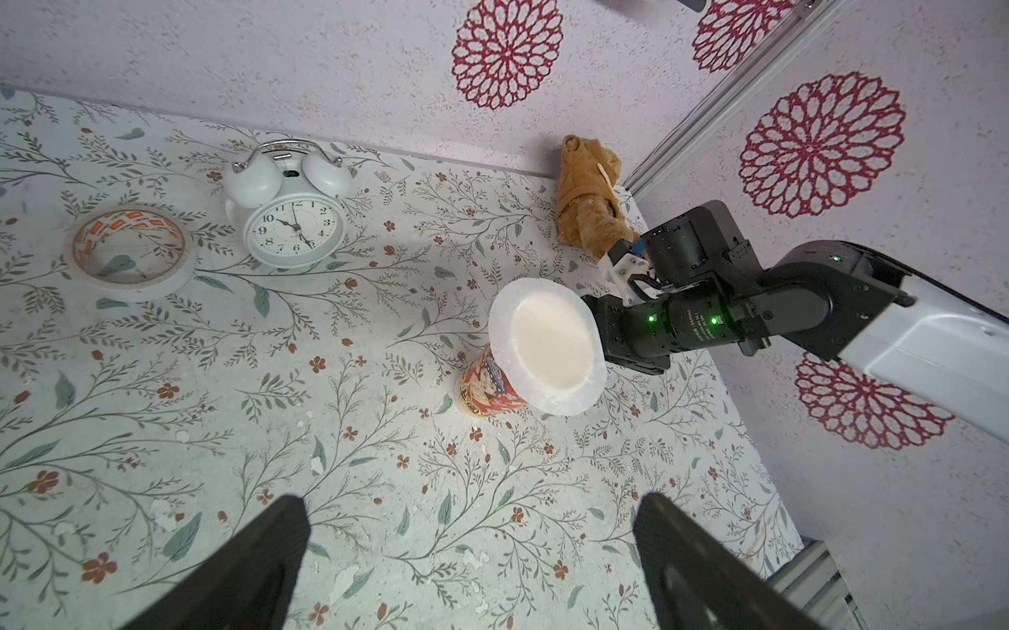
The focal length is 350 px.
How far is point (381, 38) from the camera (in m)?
0.463
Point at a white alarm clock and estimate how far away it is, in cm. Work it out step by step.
Location: (285, 187)
Edge pixels: (259, 146), (325, 256)
Span in the image = sqrt((325 - 259)**2 + (256 - 146)**2) = 128 px
Real span ~ 12.5 cm
Distance from the camera = focal length * real span / span in the image = 350 * 12.5 / 128 = 34.2 cm
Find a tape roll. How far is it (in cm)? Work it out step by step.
Location: (127, 250)
Edge pixels: (120, 208), (138, 301)
Span in the image = sqrt((138 - 120)**2 + (301 - 208)**2) = 95 px
Real span ~ 9.4 cm
Distance from the camera = focal length * real span / span in the image = 350 * 9.4 / 95 = 34.6 cm
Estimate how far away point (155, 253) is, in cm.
35.8
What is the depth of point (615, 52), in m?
0.570
